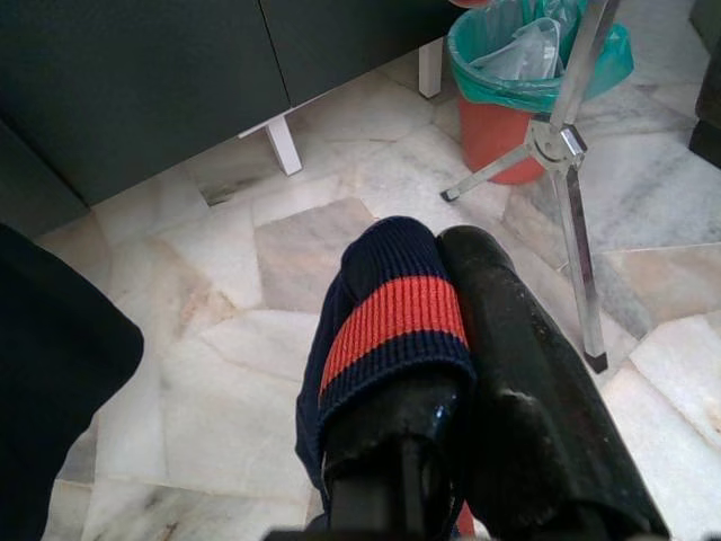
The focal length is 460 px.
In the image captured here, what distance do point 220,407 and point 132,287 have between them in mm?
312

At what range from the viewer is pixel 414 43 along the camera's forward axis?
2.599 feet

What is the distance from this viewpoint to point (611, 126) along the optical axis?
927mm

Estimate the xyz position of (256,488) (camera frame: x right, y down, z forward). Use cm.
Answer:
(-15.3, 32.0, 65.2)

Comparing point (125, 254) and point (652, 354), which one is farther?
point (125, 254)

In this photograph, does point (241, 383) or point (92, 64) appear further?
point (241, 383)

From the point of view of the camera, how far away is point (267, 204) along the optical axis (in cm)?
93.0

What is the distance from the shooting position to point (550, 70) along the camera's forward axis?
0.744 metres

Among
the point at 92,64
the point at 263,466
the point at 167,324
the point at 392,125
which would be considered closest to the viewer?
the point at 92,64

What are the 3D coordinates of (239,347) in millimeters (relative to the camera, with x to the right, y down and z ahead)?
(-210, 141, 775)

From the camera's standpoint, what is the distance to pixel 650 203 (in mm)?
824

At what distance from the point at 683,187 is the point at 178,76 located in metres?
0.868

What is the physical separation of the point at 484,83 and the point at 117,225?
766 mm

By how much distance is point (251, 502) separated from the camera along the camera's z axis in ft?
2.109

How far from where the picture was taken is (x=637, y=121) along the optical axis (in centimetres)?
92.6

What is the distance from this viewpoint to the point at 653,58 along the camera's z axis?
1.015 meters

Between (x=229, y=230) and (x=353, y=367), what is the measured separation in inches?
35.12

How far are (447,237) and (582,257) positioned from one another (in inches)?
22.76

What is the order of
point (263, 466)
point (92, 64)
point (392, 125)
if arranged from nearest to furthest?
point (92, 64) → point (263, 466) → point (392, 125)

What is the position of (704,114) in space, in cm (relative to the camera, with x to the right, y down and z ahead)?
(60.4, -26.6, 81.2)

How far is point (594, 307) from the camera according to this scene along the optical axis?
626mm

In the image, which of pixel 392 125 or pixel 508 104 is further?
pixel 392 125

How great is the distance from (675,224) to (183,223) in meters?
0.920
